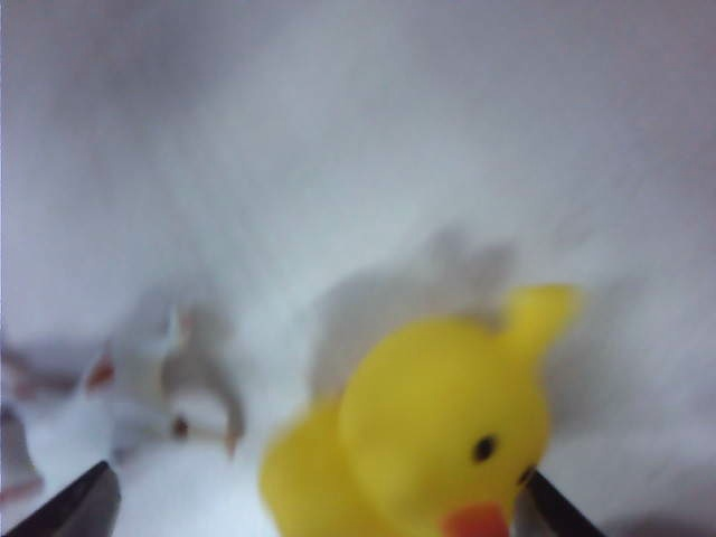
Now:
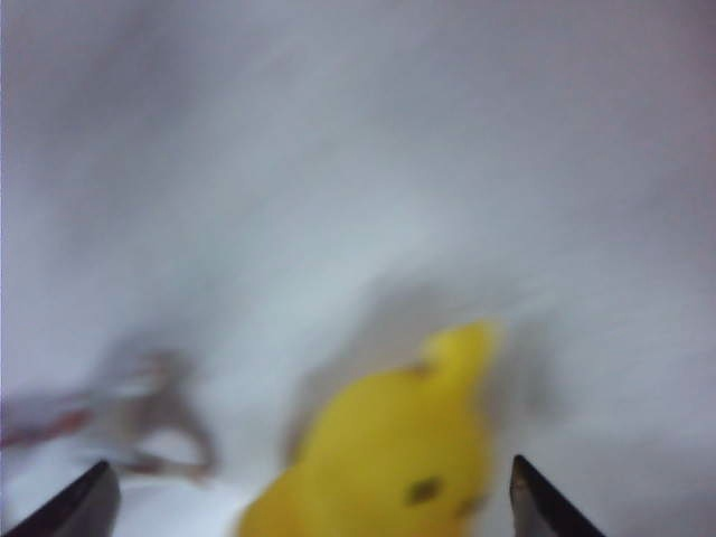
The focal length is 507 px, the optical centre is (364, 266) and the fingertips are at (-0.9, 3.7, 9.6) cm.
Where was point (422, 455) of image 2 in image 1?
[491, 409]
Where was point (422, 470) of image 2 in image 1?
[490, 424]
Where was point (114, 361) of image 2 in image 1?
[141, 313]
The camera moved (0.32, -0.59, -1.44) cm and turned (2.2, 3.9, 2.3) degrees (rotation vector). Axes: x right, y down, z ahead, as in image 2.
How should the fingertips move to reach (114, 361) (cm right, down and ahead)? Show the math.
In image 1: (141, 313)
Lens distortion: small
Corrected for the turn = (141, 313) rotated by (-2.2, -3.9, -2.3) degrees = (100, 345)
Parallax in y = 345 − 361 = -16 px
Pixels from centre = 345 − 266 = 79 px
Depth = (focal length × move down − pixels from centre × move ahead) / parallax = (507 × (-0.59) − 79 × (-1.44)) / (-16) = (-299.13 − (-113.76)) / (-16) = -185.37 / (-16) = 11.6 cm
Right of the camera = (x − centre x) × depth / focal length = (114 − 364) × 11.6 / 507 = -5.7 cm
Down from the camera = (y − centre y) × depth / focal length = (361 − 266) × 11.6 / 507 = 2.2 cm
From the fingertips = (right, down, depth) − fingertips = (-5.7, 2.2, 11.6) − (-0.9, 3.7, 9.6) = (-4.8, -1.5, 2.0) cm
If I closed now, would that point be between the fingertips? no
